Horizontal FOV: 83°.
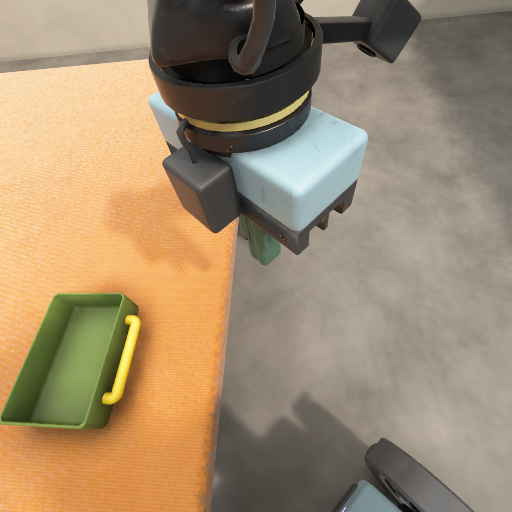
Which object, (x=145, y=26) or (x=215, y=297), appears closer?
(x=215, y=297)

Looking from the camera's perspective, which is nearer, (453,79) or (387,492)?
(387,492)

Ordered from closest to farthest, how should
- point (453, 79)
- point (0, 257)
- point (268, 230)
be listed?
point (268, 230) → point (0, 257) → point (453, 79)

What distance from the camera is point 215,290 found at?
40.5 centimetres

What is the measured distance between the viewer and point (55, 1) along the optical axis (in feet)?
7.602

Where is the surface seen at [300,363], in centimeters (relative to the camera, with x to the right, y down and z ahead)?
(16.2, 39.1, 104.1)

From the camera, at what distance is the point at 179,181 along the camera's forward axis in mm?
137

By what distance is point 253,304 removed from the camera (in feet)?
3.870

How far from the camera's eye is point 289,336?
1096 mm

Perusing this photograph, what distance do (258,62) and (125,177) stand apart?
53.3 cm

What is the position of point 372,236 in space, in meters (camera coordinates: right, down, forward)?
(0.526, -0.088, 1.292)

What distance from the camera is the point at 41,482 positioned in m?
0.306

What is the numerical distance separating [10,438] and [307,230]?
42.9cm

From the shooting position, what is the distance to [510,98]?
66.64 inches

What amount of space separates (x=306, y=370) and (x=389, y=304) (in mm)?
418

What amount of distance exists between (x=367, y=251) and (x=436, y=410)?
0.622 metres

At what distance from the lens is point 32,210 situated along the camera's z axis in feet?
1.736

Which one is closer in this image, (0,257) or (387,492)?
(0,257)

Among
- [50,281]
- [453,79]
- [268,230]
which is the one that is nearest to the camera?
[268,230]

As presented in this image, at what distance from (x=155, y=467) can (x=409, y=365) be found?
3.158ft

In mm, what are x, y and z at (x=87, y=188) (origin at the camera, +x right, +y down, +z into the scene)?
(-321, -129, 546)

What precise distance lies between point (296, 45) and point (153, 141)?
22.57 inches

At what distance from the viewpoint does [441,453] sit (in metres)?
0.866
